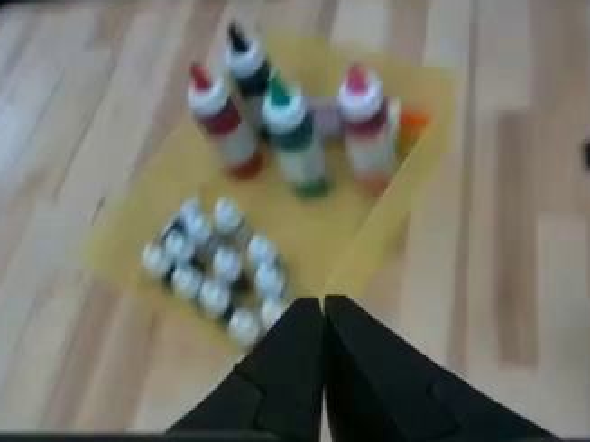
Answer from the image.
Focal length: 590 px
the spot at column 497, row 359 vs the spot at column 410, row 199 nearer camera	the spot at column 497, row 359
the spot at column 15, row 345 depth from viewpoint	47 cm
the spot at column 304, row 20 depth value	61 cm
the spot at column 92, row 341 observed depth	46 cm
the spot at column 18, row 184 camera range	58 cm
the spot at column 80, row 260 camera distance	51 cm
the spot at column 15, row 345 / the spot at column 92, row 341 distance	7 cm
